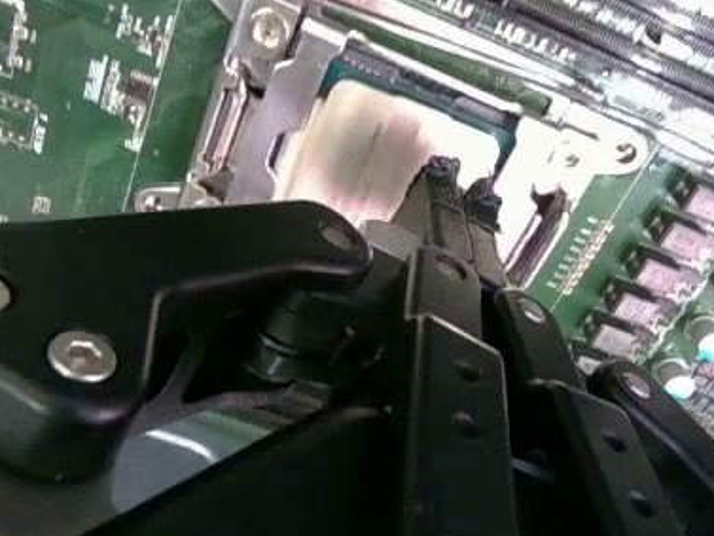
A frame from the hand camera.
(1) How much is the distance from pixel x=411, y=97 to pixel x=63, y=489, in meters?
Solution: Approximately 0.109 m.
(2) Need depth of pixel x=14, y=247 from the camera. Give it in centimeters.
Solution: Its depth is about 8.1 cm.
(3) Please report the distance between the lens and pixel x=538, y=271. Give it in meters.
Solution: Around 0.184 m.
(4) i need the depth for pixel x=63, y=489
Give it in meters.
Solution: It's roughly 0.072 m from the lens.
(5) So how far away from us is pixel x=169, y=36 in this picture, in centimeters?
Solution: Looks like 16.0 cm.
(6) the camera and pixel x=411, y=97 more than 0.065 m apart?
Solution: yes
